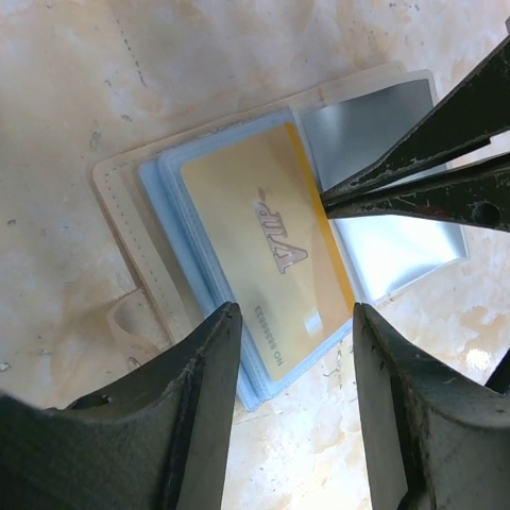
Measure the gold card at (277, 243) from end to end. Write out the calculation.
Physical size ≈ 8.5 cm
Edges: (235, 143), (319, 344)
Apparent size = √((319 - 235)² + (344 - 143)²) = 218 px
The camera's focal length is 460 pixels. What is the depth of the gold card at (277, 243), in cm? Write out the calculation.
Distance from the camera = focal length · physical size / apparent size = 460 · 8.5 / 218 = 17.9 cm
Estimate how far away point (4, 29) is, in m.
0.128
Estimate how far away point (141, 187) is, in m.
0.152
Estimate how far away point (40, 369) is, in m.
0.134
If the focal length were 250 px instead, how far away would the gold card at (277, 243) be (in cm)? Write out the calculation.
Distance from the camera = focal length · physical size / apparent size = 250 · 8.5 / 218 = 9.7 cm
